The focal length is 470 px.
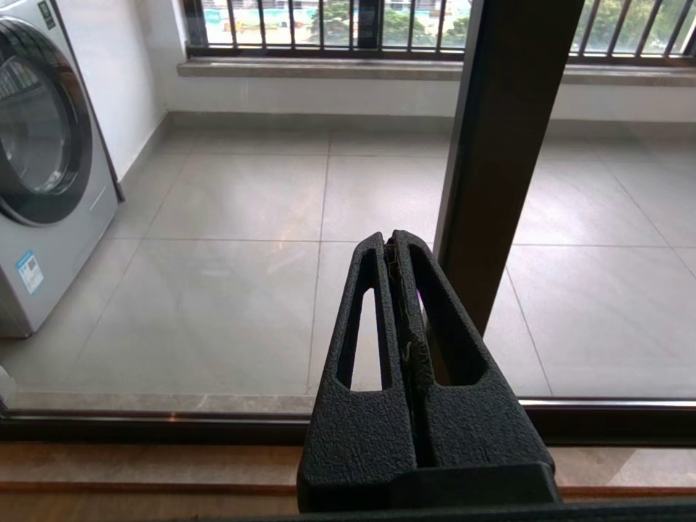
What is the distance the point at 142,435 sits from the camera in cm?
94.8

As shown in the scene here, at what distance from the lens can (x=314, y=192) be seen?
181.0 cm

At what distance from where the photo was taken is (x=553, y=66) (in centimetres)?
44.7

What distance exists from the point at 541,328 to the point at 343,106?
52.54 inches

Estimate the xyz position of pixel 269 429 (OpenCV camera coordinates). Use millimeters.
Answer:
(-161, 344, 943)

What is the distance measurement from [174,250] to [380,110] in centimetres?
113.6

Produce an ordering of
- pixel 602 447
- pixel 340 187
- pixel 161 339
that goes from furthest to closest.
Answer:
pixel 340 187
pixel 161 339
pixel 602 447

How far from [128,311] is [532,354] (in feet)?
3.758

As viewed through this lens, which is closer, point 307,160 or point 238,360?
point 238,360

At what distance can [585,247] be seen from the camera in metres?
1.583

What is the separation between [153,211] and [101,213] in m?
0.319

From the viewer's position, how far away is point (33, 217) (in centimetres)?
110.8

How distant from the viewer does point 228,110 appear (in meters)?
2.175

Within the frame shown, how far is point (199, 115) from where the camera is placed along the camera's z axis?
7.195 feet

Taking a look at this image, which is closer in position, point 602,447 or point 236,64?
point 602,447

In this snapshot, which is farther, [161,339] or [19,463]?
[161,339]

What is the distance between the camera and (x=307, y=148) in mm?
2049

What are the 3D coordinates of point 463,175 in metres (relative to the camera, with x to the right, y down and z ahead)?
(0.134, -0.098, 0.540)

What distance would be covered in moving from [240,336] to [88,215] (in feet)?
1.827

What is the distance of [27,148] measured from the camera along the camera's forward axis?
1.064m

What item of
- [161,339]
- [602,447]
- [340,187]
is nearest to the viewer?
[602,447]

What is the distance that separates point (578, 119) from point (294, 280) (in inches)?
60.54

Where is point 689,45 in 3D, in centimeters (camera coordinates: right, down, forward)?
(146.9, -92.8, 196.9)
